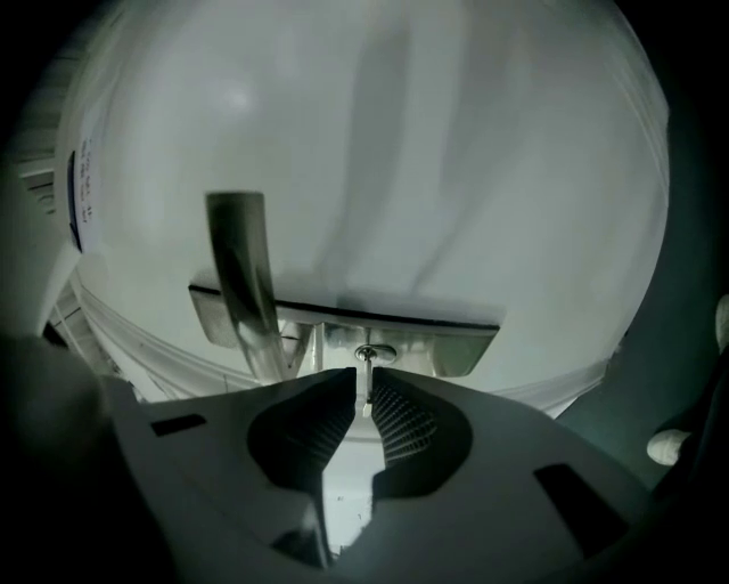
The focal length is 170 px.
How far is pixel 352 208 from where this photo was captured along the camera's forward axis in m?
0.111

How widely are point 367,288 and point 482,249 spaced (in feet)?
0.323

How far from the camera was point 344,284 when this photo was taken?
0.446ft

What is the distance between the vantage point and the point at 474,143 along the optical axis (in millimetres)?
86

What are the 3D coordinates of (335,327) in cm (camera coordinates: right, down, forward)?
(-2.5, 3.4, 14.4)

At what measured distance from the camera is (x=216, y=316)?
0.142 m

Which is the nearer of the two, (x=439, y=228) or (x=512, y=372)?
(x=439, y=228)

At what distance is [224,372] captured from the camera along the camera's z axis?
7.76 inches

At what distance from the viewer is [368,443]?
22.4 cm

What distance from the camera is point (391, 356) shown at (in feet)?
0.515

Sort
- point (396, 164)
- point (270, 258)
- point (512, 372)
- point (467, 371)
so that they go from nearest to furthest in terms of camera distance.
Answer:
1. point (396, 164)
2. point (270, 258)
3. point (467, 371)
4. point (512, 372)

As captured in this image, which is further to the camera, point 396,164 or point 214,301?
point 214,301

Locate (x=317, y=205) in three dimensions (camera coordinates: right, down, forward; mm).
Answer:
(-33, -57, 110)

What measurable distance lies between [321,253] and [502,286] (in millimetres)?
163

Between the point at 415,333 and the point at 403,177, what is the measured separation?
124mm

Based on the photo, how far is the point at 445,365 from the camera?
6.63 inches

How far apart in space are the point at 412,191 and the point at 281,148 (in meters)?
0.094

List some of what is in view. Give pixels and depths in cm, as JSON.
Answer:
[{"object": "handle", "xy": [240, 268], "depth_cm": 7.4}, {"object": "door", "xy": [456, 172], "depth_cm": 9.7}, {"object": "lock", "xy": [375, 353], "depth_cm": 15.5}]
